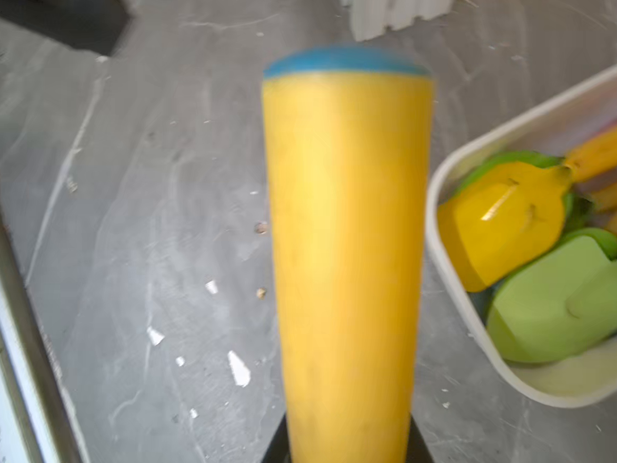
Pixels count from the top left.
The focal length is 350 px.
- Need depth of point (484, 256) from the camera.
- 24 cm.
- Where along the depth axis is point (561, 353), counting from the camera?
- 24 cm.
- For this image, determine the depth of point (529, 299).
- 23 cm.
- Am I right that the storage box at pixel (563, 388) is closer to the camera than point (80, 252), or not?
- Yep.
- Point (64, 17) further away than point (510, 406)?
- Nope.
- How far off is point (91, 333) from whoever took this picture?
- 30 cm.
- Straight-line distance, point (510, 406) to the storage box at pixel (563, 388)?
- 6 cm.
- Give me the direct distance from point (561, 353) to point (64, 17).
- 31 cm.
